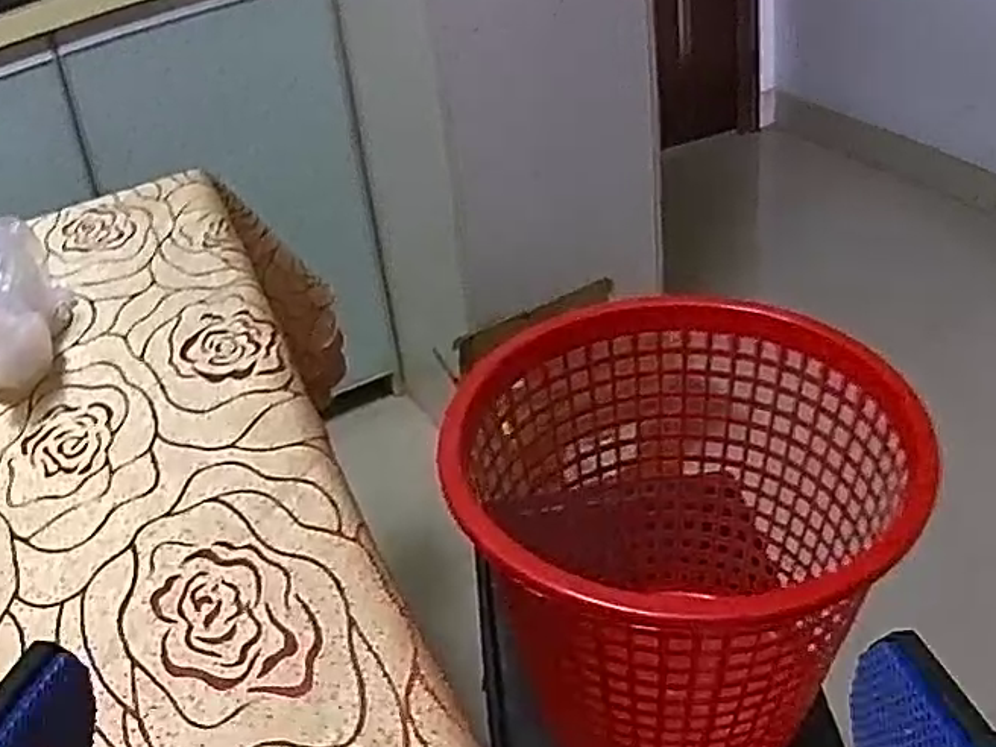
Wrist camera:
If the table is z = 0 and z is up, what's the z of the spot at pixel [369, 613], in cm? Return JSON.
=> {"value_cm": 0.0}
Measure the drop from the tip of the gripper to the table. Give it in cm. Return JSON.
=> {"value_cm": 12.9}
